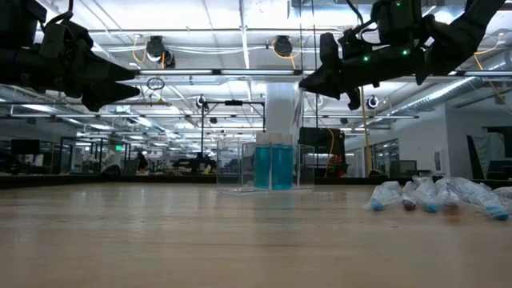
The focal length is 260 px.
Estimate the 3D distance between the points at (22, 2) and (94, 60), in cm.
13.9
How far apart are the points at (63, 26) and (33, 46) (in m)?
0.095
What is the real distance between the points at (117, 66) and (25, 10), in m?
0.156
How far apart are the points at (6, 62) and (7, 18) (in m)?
0.065
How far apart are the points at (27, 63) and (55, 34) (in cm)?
8.8
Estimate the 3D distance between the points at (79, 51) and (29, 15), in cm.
12.3
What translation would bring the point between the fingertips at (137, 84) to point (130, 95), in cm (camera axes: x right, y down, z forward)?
-2.2, 1.5, 2.1
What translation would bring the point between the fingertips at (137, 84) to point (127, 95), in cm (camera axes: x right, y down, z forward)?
-2.6, 1.5, 2.0
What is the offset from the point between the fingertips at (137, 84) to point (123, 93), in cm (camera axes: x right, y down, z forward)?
-3.3, 1.1, 2.0
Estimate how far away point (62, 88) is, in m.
0.389
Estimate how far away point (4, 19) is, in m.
0.367
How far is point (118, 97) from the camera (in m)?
0.447
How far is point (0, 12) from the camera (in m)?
0.366
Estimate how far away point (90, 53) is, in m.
0.372
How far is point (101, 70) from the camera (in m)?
0.379
